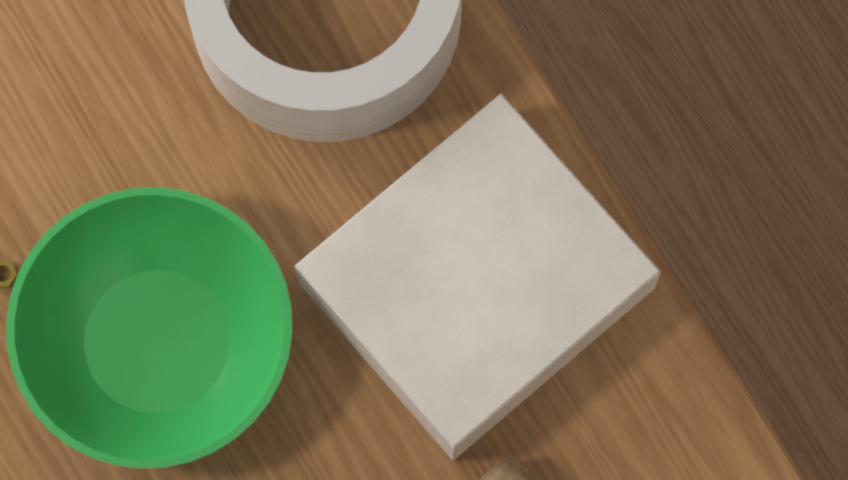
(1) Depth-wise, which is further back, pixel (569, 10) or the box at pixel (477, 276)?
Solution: Pixel (569, 10).
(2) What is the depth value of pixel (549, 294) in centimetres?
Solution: 111.2 cm.
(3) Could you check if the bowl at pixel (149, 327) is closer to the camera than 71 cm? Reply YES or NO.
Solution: NO.
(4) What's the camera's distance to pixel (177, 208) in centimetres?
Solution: 112.6 cm.
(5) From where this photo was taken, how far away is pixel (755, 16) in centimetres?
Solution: 202.4 cm.
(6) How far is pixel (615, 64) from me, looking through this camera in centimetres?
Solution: 201.8 cm.
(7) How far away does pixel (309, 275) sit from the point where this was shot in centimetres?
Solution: 111.4 cm.
